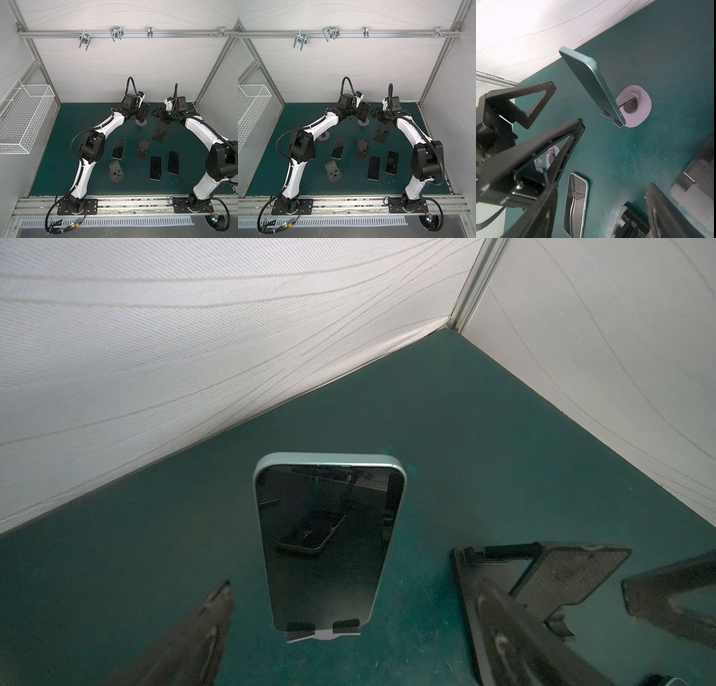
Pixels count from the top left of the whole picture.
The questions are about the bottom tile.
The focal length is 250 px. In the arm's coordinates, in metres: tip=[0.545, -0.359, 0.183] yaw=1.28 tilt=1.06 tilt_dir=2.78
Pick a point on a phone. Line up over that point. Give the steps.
Phone: at (329, 544)
Where the gripper would land: (333, 616)
Gap right in the picture ≈ -0.007 m
Gap up in the picture ≈ 0.028 m
Picture right, in the arm's axes = (cos(yaw), sin(yaw)) = (cos(1.28), sin(1.28)) = (0.287, 0.958)
Picture up, in the arm's axes = (-sin(yaw), cos(yaw)) = (-0.958, 0.287)
Move = gap right × picture right + gap up × picture up = -0.007 × (0.287, 0.958) + 0.028 × (-0.958, 0.287) = (-0.029, 0.001) m
Goal = tip + move = (0.545, -0.359) + (-0.029, 0.001) = (0.516, -0.358) m
Distance to move = √((-0.029)² + 0.001²) = 0.029 m
Lined up already (within 0.02 m)? 0.029 ≥ 0.02, so no
